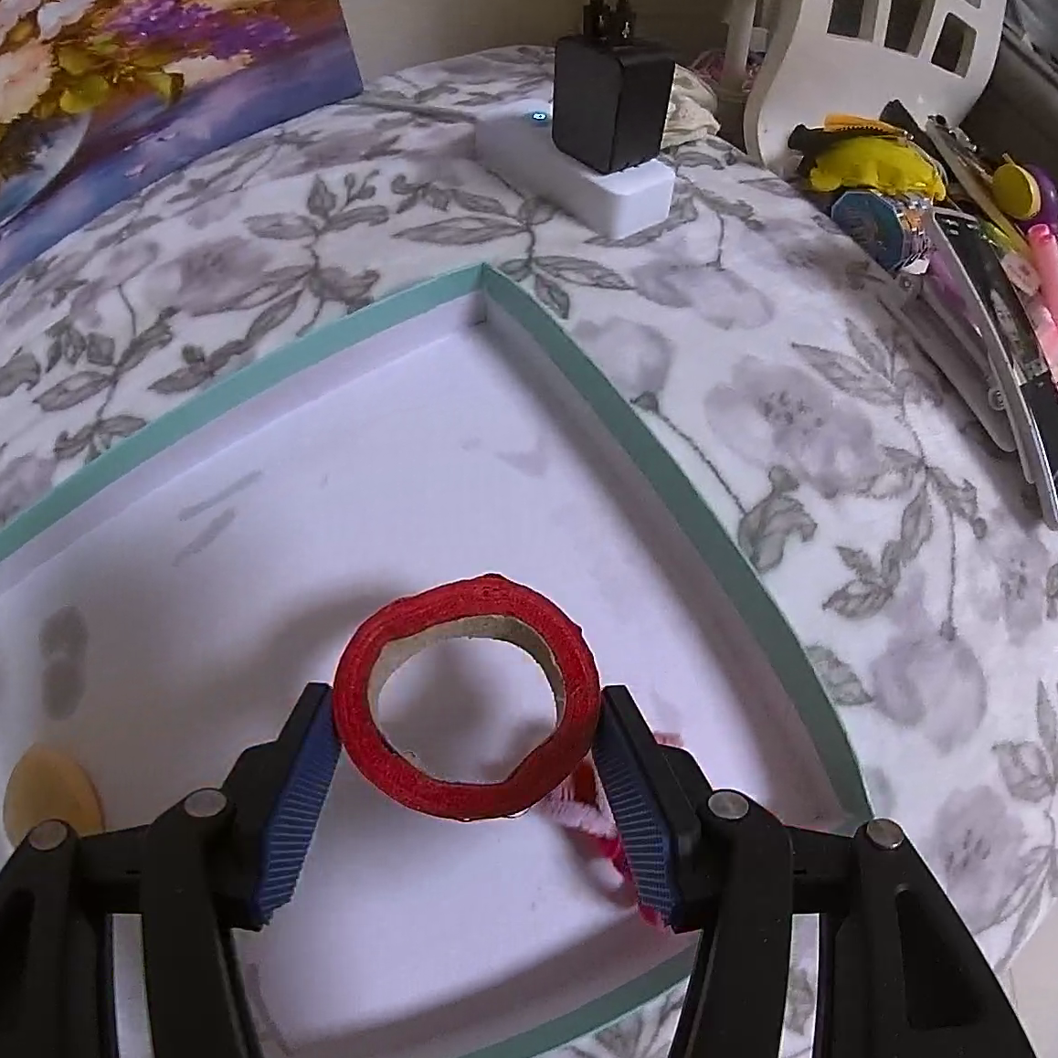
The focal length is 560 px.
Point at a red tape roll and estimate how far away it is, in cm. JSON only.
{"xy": [487, 606], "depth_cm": 11.9}
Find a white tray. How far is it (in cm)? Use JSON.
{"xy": [437, 437], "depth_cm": 19.5}
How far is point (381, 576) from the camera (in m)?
0.178
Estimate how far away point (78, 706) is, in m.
0.169
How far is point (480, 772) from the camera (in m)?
0.153
